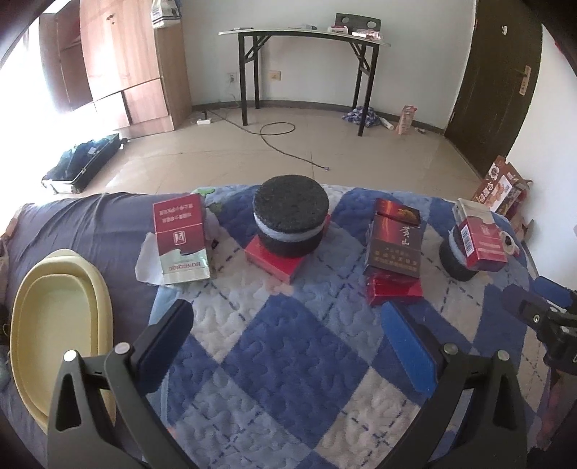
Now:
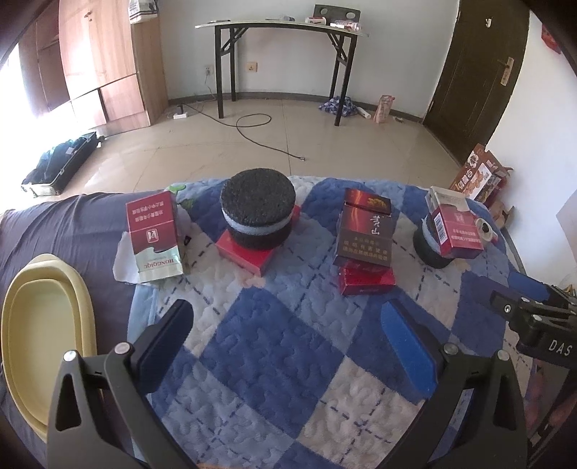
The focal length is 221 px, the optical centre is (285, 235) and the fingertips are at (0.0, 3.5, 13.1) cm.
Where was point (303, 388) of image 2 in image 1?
[325, 398]
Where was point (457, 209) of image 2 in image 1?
[483, 222]
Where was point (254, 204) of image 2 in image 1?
[287, 211]
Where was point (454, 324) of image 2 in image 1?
[476, 337]
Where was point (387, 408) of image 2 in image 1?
[406, 420]
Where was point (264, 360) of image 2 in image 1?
[288, 369]
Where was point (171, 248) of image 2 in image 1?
[198, 251]
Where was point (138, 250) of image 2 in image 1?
[163, 252]
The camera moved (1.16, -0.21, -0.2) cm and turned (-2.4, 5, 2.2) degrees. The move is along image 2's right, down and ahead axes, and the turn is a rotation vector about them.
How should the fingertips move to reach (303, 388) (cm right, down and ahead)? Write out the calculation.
Same point in image 1: (325, 398)
Lens distortion: too large to triangulate
Estimated depth ≈ 17.1 cm
Right of the camera ≈ 1.7 cm
Down from the camera ≈ 14.4 cm
From the fingertips = (right, down, depth) - fingertips = (1.7, 14.4, 17.1) - (0.0, 3.5, 13.1) = (1.7, 10.9, 4.0) cm
Would closing now pinch that exact spot? no
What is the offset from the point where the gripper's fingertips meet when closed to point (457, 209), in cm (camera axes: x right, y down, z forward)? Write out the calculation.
Same point in image 1: (483, 222)
Lens distortion: too large to triangulate
Estimated depth ≈ 20.7 cm
Right of the camera ≈ 21.1 cm
Down from the camera ≈ -3.1 cm
From the fingertips = (right, down, depth) - fingertips = (21.1, -3.1, 20.7) - (0.0, 3.5, 13.1) = (21.1, -6.6, 7.6) cm
Would closing now pinch that exact spot? no
